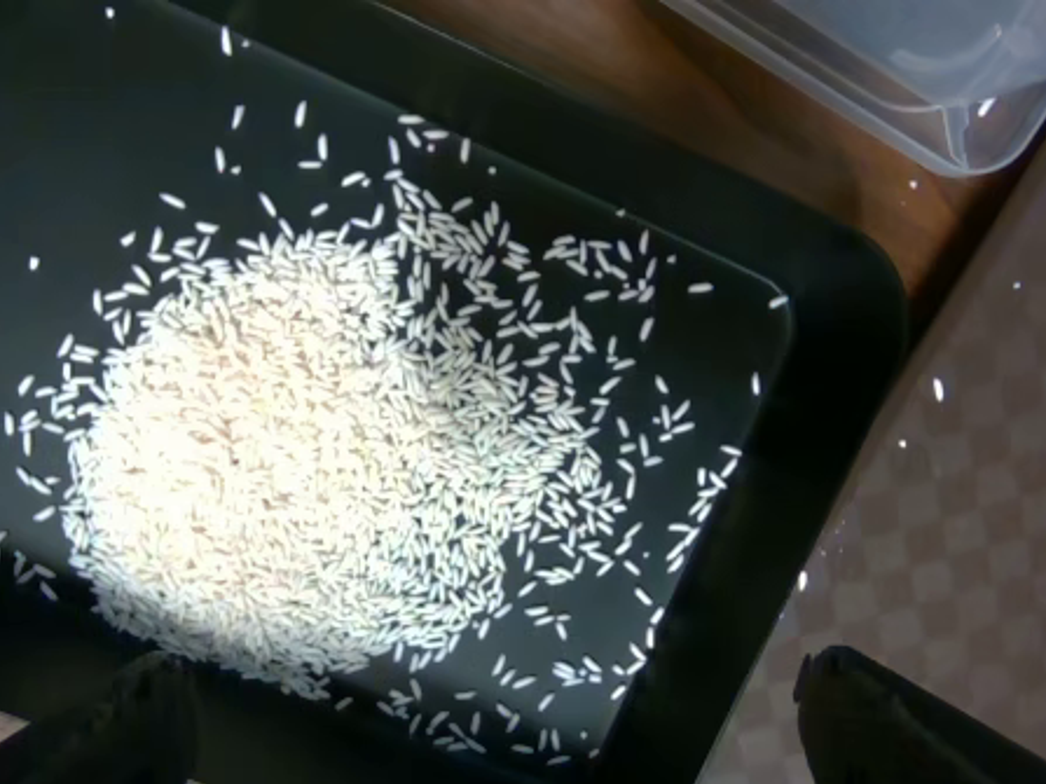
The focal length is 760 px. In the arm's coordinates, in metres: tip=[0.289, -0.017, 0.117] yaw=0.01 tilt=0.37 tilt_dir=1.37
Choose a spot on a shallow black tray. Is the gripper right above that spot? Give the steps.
Shallow black tray: at (15, 654)
Going straight down, the gripper lands at: (454, 500)
Gap right in the picture ~ -0.116 m
Gap up in the picture ~ -0.039 m
Picture right, in the arm's axes = (cos(yaw), sin(yaw)) = (cos(0.01), sin(0.01)) = (1.000, 0.010)
Picture up, in the arm's axes = (-sin(yaw), cos(yaw)) = (-0.010, 1.000)
Move = gap right * picture right + gap up * picture up = -0.116 * (1.000, 0.010) + (-0.039) * (-0.010, 1.000) = (-0.116, -0.040) m
New position = tip + move = (0.289, -0.017) + (-0.116, -0.040) = (0.173, -0.057) m
Distance to move = sqrt((-0.116)**2 + (-0.040)**2) = 0.123 m
Lined up (within 0.02 m)? 0.123 >= 0.02, so no
